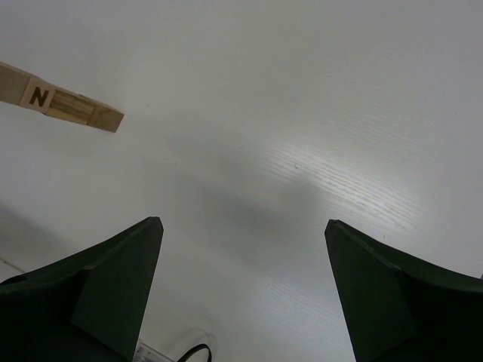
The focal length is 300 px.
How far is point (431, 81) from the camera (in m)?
0.345
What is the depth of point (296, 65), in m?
0.373
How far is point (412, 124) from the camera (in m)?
0.350
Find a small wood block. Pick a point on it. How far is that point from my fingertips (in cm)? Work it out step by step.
Where the fingertips would meet: pixel (241, 227), depth ≈ 14.9 cm
Small wood block: pixel (39, 92), depth ≈ 28.7 cm
Ahead = object depth - fingertip depth = 28.7 - 14.9 = 13.8 cm
Right of the fingertips ≈ -20.0 cm
Down from the fingertips ≈ -11.2 cm
Distance = sqrt(ahead^2 + right^2 + down^2) = sqrt(13.8^2 + (-20.0)^2 + (-11.2)^2) = 26.8 cm
